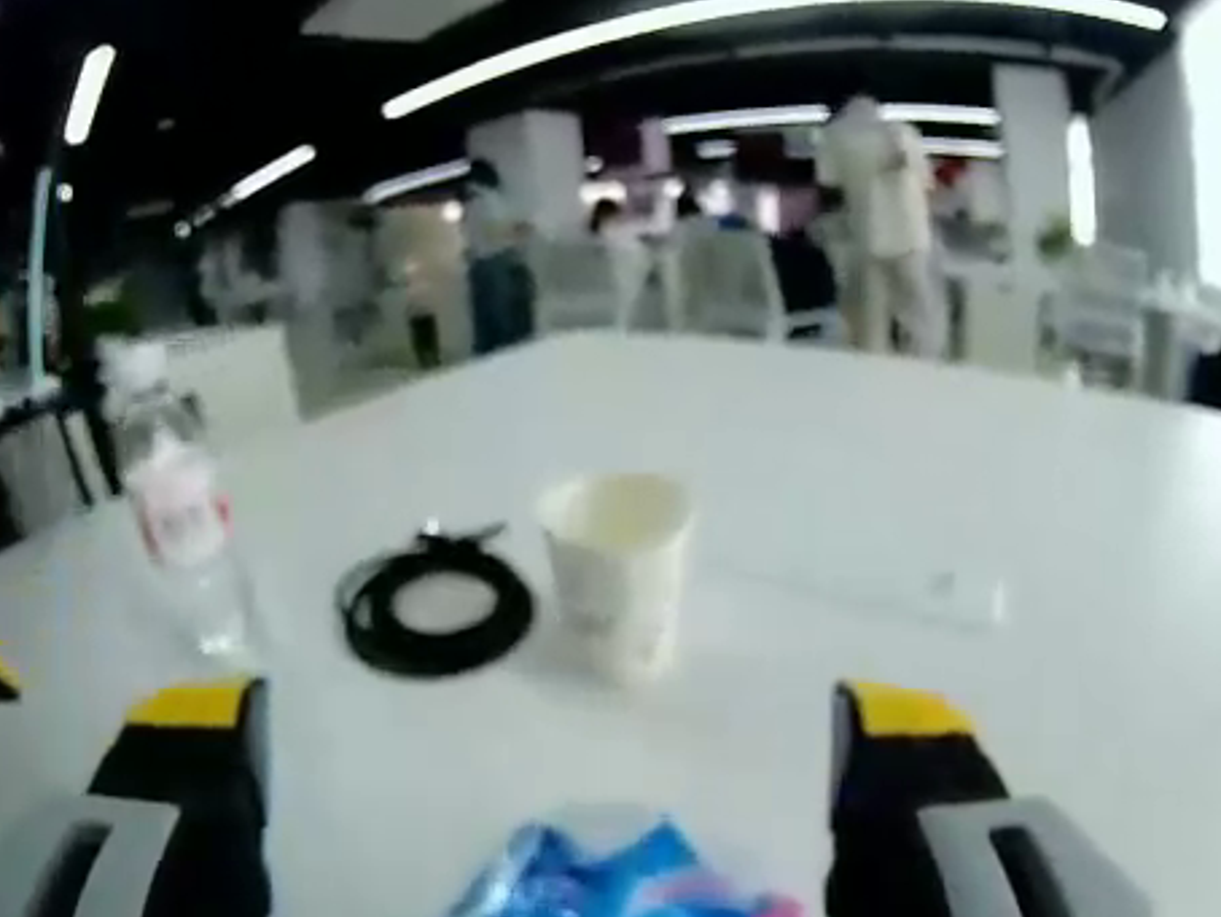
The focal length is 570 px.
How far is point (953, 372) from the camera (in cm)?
63.3
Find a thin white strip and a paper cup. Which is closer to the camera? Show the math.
Thin white strip: at (636, 25), depth: about 325.2 cm
Paper cup: at (617, 531), depth: about 26.8 cm
Depths: 26.8 < 325.2
Closer to the camera: paper cup
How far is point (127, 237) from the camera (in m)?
3.768
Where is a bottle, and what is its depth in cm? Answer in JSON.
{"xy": [176, 496], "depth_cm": 24.8}
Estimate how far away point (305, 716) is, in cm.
23.5
